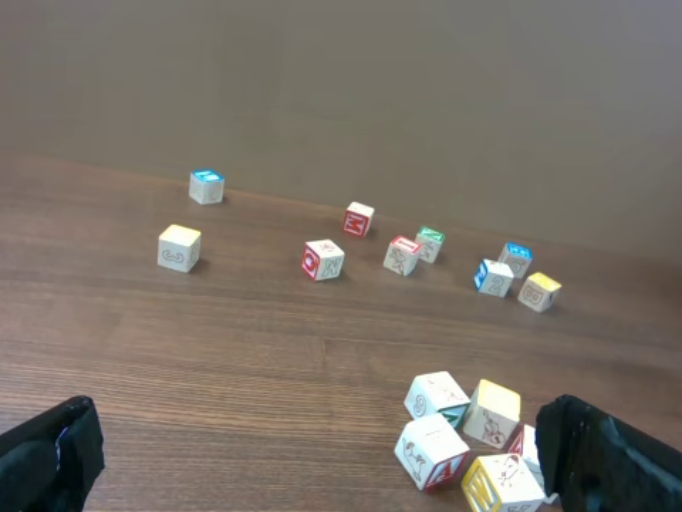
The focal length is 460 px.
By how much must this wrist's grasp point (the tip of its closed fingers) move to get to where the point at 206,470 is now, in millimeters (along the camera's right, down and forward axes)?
(-74, 89, 167)

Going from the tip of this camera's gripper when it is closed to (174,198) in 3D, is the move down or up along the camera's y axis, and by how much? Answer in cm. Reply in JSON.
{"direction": "up", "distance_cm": 10.3}

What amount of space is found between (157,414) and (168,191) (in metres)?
0.339

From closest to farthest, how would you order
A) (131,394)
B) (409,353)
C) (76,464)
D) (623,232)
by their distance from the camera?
(76,464) → (131,394) → (409,353) → (623,232)

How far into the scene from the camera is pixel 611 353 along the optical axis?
18.88 inches

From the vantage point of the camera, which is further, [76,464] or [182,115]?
[182,115]

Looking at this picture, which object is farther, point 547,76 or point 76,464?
point 547,76

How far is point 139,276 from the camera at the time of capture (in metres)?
0.400

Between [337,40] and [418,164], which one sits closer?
[337,40]

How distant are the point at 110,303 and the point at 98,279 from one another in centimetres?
3.6

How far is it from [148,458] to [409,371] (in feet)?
0.675

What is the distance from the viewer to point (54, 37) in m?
0.505

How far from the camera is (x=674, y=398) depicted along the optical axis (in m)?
0.434

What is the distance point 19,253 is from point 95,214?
0.099 metres

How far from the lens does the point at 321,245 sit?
464 millimetres

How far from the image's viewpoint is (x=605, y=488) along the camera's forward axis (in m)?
0.079

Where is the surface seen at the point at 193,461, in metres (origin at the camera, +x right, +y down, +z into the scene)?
(-0.085, 0.119, 0.264)

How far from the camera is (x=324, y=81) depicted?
22.10 inches

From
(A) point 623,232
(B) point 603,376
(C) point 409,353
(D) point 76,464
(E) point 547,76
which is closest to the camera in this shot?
(D) point 76,464

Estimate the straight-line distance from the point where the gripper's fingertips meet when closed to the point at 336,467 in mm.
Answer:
213

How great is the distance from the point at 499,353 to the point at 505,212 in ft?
1.004

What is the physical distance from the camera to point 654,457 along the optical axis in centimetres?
6.8

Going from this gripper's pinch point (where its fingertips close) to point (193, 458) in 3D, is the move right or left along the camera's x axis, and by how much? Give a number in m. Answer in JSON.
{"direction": "left", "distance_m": 0.083}

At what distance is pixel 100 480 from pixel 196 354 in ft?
0.357

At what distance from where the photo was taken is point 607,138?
2.089 feet

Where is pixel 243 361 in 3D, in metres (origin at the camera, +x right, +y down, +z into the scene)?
(-0.073, 0.079, 0.342)

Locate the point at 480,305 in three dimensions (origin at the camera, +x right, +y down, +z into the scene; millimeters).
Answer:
(150, 53, 499)
